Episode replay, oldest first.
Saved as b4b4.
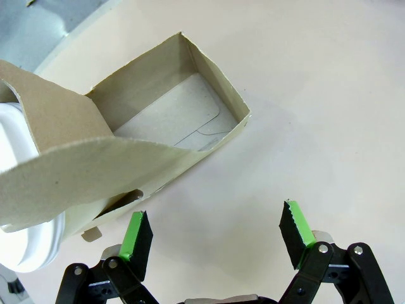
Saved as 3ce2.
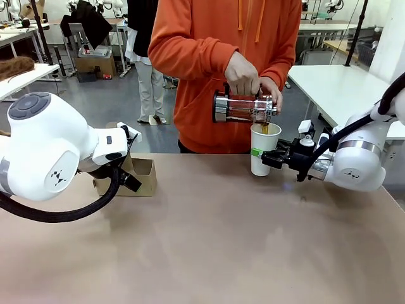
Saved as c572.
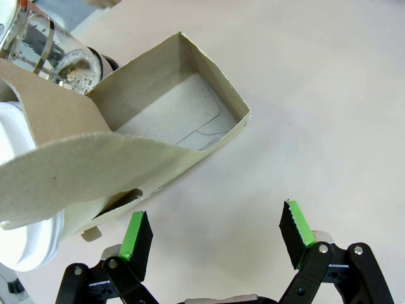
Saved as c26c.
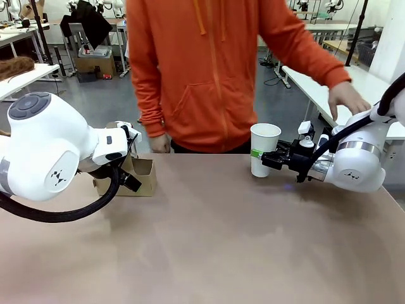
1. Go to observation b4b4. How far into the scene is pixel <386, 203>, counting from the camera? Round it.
~21 centimetres
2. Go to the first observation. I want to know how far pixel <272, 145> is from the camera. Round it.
~23 centimetres
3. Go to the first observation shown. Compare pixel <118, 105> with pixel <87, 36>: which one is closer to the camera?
pixel <118, 105>
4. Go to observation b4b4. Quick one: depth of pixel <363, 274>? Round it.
~7 centimetres
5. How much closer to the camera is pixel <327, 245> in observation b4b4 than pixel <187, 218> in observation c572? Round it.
15 centimetres
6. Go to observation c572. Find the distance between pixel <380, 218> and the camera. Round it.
~21 centimetres
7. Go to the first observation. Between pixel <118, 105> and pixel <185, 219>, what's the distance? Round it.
~14 centimetres
